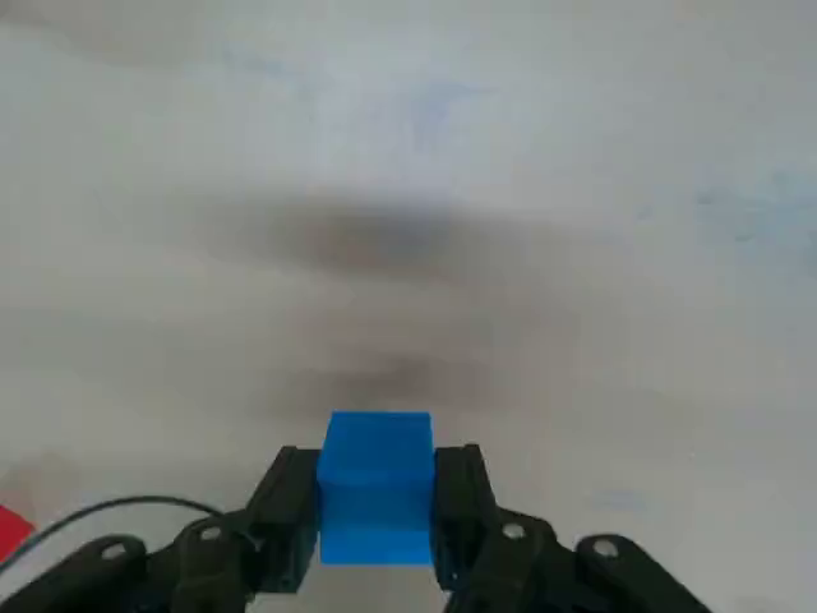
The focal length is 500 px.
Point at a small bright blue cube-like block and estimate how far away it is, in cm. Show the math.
Location: (384, 510)
Edges: (321, 489), (432, 489)
Size in the image = 432 - 321 = 111 px
Physical size: about 2.8 cm
Distance from the camera = focal length * physical size / size in the image = 500 * 2.8 / 111 = 12.6 cm
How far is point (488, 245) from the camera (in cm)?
26.3
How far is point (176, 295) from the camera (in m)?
0.264
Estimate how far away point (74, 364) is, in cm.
27.2
